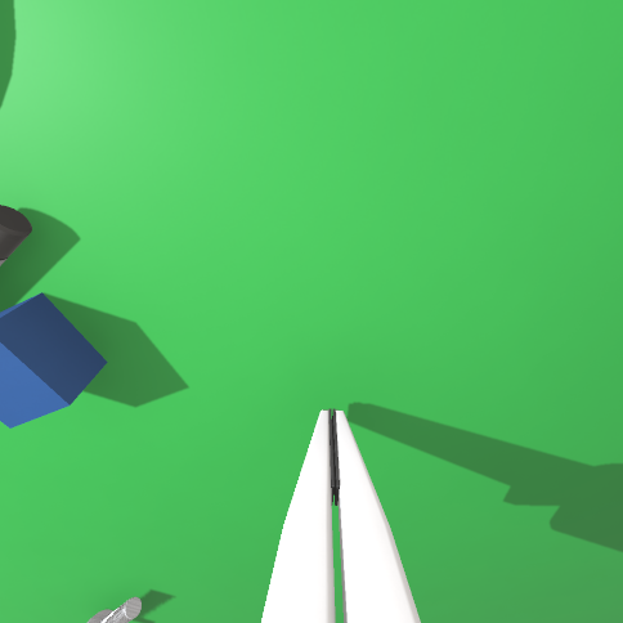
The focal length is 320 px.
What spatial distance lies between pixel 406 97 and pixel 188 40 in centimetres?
6.1

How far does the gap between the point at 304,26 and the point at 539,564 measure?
334 millimetres

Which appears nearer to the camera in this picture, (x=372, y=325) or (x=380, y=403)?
(x=372, y=325)

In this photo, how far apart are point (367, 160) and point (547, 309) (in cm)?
9.3

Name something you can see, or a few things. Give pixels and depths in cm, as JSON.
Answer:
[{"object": "block", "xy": [25, 362], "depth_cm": 10.8}]

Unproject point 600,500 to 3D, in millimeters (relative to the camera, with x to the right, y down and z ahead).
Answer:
(172, 112, 191)

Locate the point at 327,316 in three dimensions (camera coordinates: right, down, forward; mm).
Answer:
(6, 2, 128)

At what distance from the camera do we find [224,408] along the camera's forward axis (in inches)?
5.97

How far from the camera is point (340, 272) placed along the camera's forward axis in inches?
4.68

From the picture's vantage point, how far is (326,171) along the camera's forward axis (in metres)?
0.102

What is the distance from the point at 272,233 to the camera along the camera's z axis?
0.366ft

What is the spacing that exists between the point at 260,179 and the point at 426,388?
0.112 meters

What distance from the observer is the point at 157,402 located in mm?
149

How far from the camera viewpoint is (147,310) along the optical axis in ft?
0.414

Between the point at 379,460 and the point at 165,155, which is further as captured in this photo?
the point at 379,460

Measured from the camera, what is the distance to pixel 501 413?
155mm

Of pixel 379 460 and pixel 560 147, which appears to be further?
pixel 379 460

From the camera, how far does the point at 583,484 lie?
0.183m
